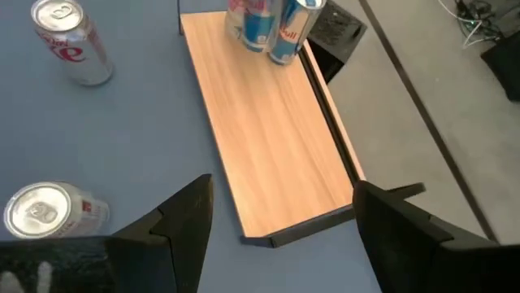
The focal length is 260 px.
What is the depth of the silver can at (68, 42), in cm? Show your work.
True size ≈ 6.3 cm
Opposite edges: (54, 53), (94, 24)
Apparent size = sqrt((94 - 54)^2 + (53 - 24)^2) = 49 px
Depth = focal length * true size / apparent size = 260 * 6.3 / 49 = 33.4 cm
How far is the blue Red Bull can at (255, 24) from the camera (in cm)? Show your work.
True size ≈ 4.3 cm
Opposite edges: (243, 24), (272, 26)
Apparent size = sqrt((272 - 243)^2 + (26 - 24)^2) = 29 px
Depth = focal length * true size / apparent size = 260 * 4.3 / 29 = 38.6 cm
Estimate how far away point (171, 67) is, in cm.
48.2
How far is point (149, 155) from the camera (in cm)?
42.0
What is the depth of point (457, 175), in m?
1.59
